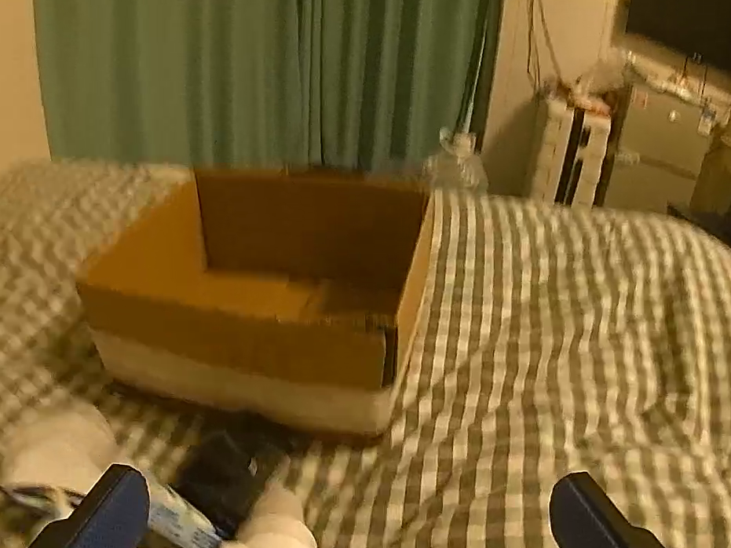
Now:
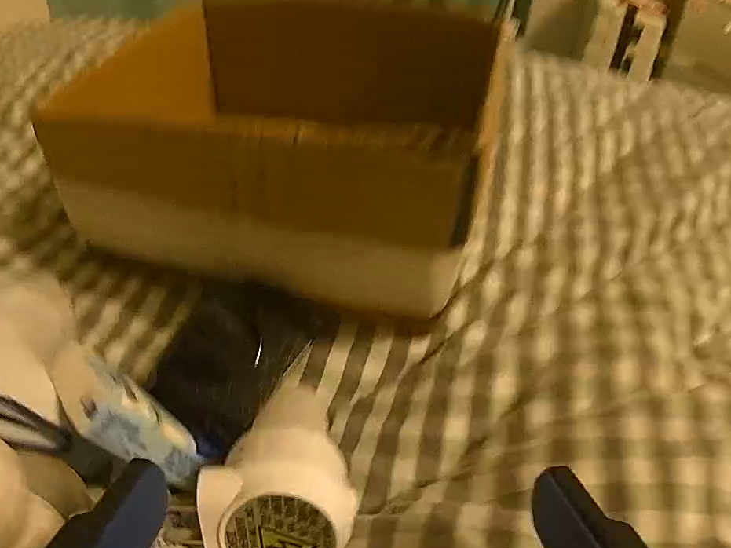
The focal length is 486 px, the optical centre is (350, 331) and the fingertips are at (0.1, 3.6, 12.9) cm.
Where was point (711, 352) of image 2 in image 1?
[591, 442]
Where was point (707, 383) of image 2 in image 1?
[584, 464]
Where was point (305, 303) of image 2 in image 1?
[284, 428]
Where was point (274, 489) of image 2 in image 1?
out of view
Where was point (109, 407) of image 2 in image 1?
[159, 502]
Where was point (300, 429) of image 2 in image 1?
[284, 515]
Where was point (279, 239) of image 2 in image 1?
[262, 384]
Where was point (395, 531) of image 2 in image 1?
out of view
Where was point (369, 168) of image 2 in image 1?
[323, 341]
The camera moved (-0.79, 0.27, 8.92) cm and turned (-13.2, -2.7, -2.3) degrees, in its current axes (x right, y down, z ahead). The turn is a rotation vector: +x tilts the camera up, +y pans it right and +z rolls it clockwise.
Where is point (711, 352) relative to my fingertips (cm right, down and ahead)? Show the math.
Same point in image 1: (591, 442)
Lens distortion: too large to triangulate
Estimated depth ≈ 18.7 cm
Right of the camera ≈ 17.5 cm
Down from the camera ≈ 1.0 cm
Offset = (right, down, depth) - fingertips = (17.5, 1.0, 18.7) - (0.1, 3.6, 12.9) = (17.4, -2.6, 5.8) cm
If I closed now, would that point be between the fingertips? no
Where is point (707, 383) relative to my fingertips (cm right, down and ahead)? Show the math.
Same point in image 1: (584, 464)
Lens distortion: too large to triangulate
Estimated depth ≈ 16.1 cm
Right of the camera ≈ 14.9 cm
Down from the camera ≈ 2.1 cm
Offset = (right, down, depth) - fingertips = (14.9, 2.1, 16.1) - (0.1, 3.6, 12.9) = (14.8, -1.5, 3.2) cm
If I closed now, would that point be between the fingertips? no
